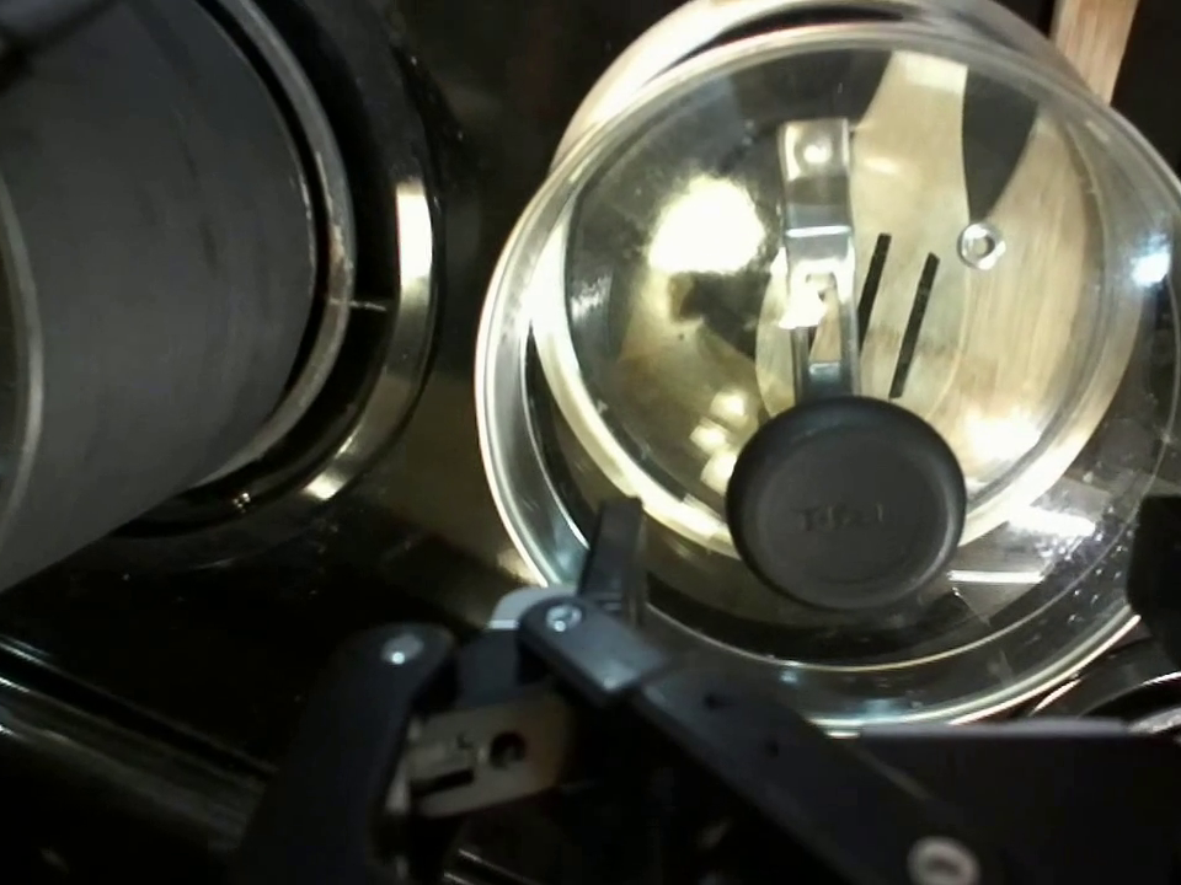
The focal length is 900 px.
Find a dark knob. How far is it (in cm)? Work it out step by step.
Pixel: (848, 481)
Opposite edges: (727, 503), (965, 503)
Size in the image = 965 - 727 = 238 px
Physical size ≈ 5.2 cm
Distance from the camera = focal length * physical size / size in the image = 900 * 5.2 / 238 = 19.7 cm
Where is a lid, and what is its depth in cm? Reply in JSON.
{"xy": [727, 317], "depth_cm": 27.2}
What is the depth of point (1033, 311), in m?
0.261
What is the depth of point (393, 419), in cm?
29.3
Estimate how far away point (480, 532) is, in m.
0.307
